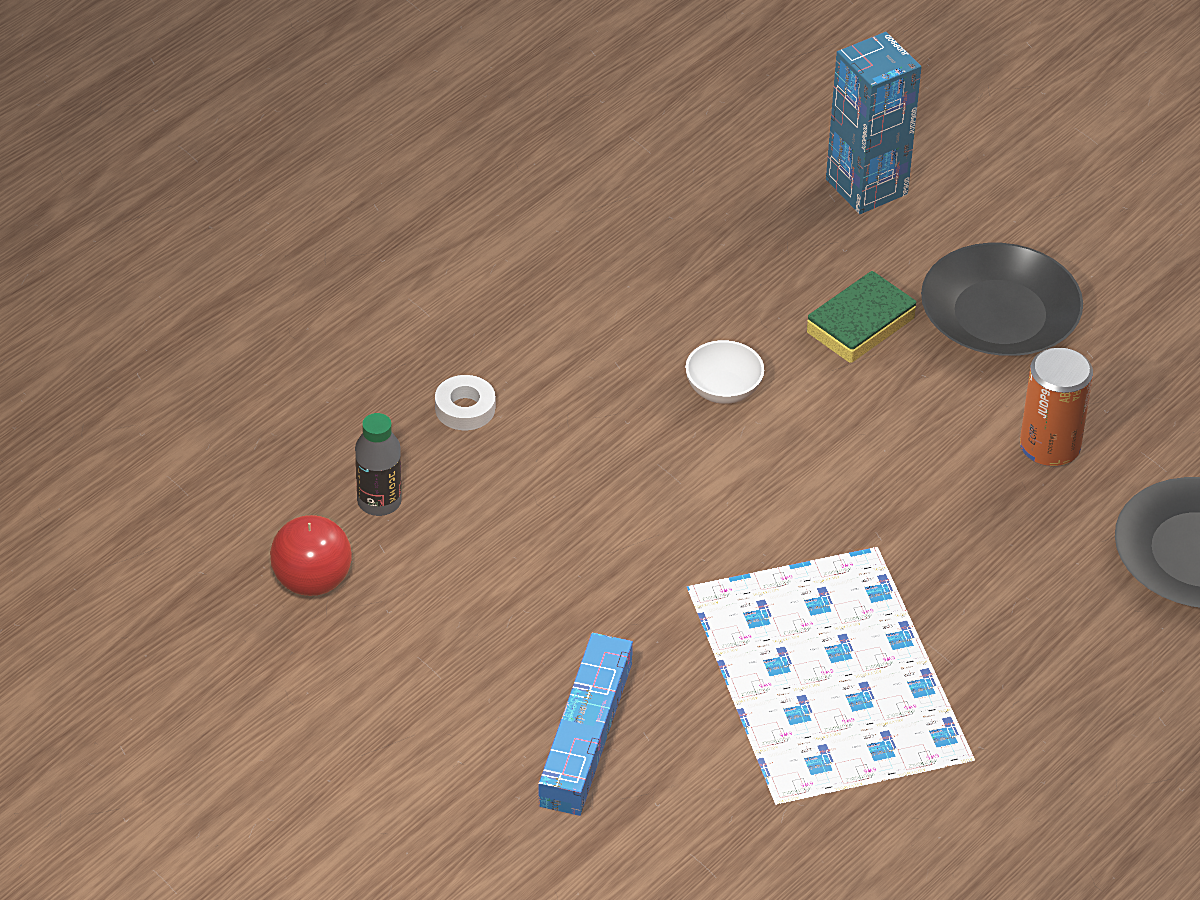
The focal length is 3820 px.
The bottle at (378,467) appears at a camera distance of 4.0 m.
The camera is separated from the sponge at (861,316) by 4.2 m.
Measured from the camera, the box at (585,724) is 3.8 m away.
